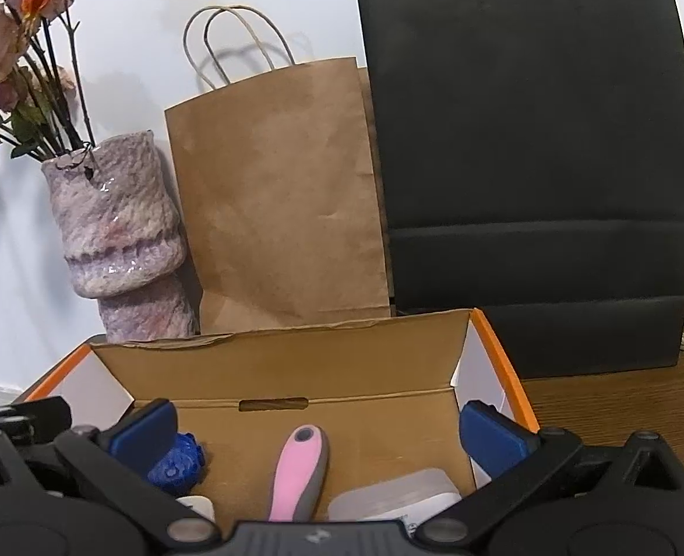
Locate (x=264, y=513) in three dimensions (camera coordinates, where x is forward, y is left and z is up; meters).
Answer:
(0.240, 0.048, -0.147)

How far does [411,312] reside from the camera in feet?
1.100

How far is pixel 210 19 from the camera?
1.202 feet

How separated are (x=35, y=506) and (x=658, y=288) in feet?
1.259

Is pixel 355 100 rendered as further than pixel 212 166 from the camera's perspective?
No

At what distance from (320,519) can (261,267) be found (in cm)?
23.2

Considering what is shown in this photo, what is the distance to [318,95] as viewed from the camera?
34.4cm

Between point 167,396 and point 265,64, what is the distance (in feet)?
1.099

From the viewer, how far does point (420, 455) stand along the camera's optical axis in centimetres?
27.1

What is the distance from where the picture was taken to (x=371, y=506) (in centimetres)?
18.3

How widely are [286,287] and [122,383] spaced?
17.8 centimetres

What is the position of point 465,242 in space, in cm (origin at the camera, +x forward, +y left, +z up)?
(31.0, -9.1, 2.6)

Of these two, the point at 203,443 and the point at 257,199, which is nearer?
the point at 203,443

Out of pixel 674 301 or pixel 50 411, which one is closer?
pixel 50 411

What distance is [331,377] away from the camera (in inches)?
13.16

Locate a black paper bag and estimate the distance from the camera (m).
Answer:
(534, 159), 0.280 m

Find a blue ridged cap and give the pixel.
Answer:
[176, 465]

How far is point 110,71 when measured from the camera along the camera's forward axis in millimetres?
424

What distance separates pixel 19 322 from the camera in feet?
2.056
